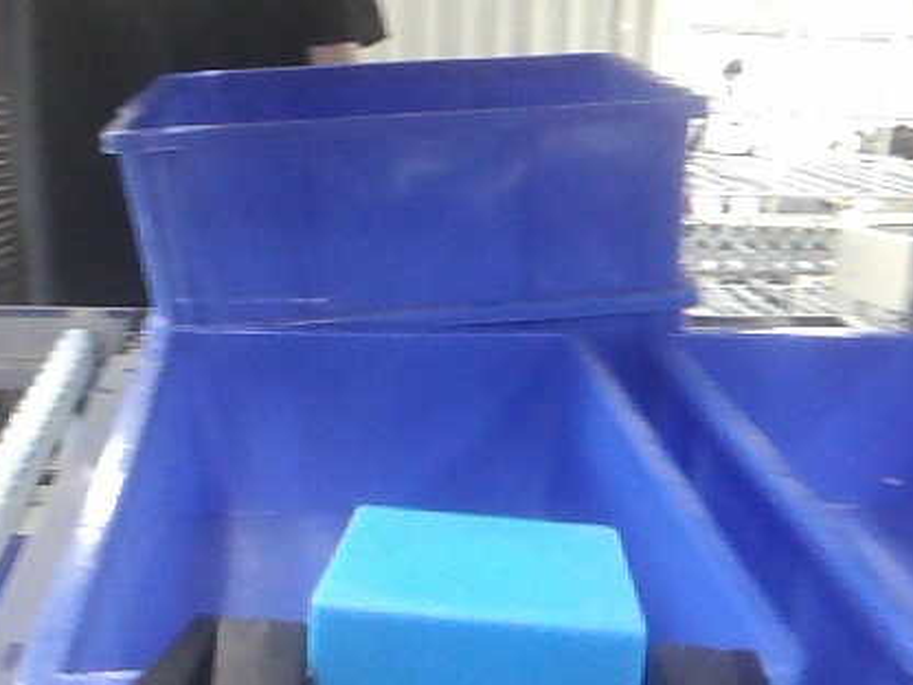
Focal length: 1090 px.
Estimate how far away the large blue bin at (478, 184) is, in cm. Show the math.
True span: about 43.5 cm
Edge pixels: (131, 202), (681, 174)
Apparent span = sqrt((681 - 131)^2 + (202 - 174)^2) = 551 px
Depth = focal length * true span / apparent span = 1090 * 43.5 / 551 = 86.1 cm
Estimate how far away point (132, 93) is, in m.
1.43
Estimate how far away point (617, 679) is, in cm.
11.4
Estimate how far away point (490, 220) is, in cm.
88.1
